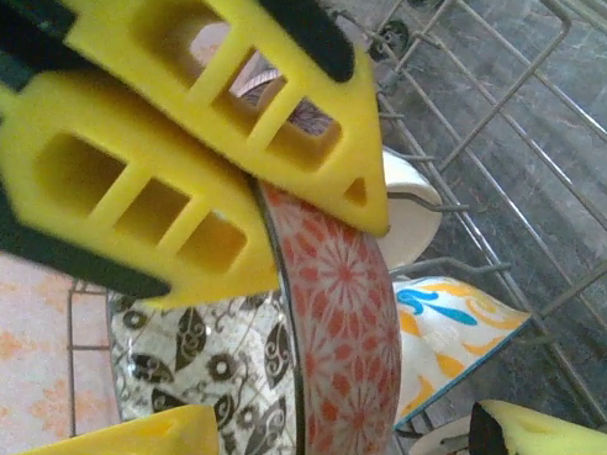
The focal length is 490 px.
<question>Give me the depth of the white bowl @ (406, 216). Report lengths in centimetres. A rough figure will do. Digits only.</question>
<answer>28</answer>
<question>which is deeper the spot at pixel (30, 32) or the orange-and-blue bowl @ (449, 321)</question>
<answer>orange-and-blue bowl @ (449, 321)</answer>
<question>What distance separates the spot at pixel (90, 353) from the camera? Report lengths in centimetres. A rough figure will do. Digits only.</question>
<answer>54</answer>
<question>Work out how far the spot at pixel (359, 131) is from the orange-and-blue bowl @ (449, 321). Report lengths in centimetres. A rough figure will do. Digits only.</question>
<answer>13</answer>
